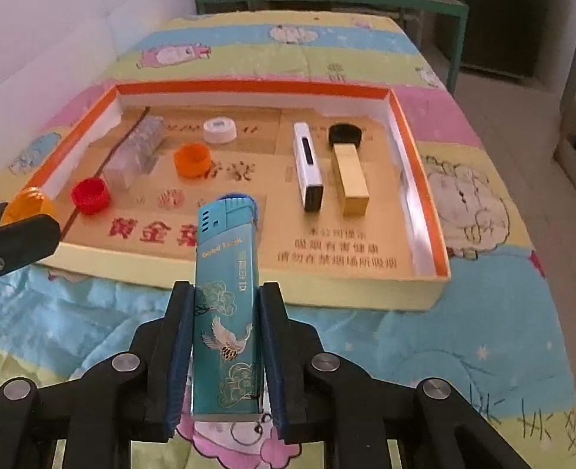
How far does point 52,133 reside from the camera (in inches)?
13.29

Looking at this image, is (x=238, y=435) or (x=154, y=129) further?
(x=154, y=129)

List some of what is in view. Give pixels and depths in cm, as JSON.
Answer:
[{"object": "box", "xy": [254, 86], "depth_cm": 34.4}, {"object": "teal lighter", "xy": [225, 295], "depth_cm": 11.8}, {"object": "white lighter", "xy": [308, 168], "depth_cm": 25.2}, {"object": "gold lighter", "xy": [351, 180], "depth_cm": 25.6}]

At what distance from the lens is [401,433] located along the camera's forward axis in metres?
0.073

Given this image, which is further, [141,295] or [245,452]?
[141,295]

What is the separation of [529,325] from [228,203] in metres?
0.208

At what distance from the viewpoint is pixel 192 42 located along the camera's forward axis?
0.530 meters

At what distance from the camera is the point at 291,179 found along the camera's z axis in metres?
0.281

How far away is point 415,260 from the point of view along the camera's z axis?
0.759 feet

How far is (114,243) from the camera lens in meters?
0.234

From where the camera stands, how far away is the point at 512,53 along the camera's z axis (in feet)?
5.390

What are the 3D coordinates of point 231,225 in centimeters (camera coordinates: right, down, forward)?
(-2.1, -0.3, 13.3)

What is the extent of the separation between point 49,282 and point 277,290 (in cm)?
18.0

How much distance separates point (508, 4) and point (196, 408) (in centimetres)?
225.2

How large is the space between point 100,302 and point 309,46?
1.557 ft

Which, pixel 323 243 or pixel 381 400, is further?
pixel 323 243

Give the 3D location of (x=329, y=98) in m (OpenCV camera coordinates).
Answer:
(0.045, -0.134, 0.345)

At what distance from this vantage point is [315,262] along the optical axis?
0.231 meters
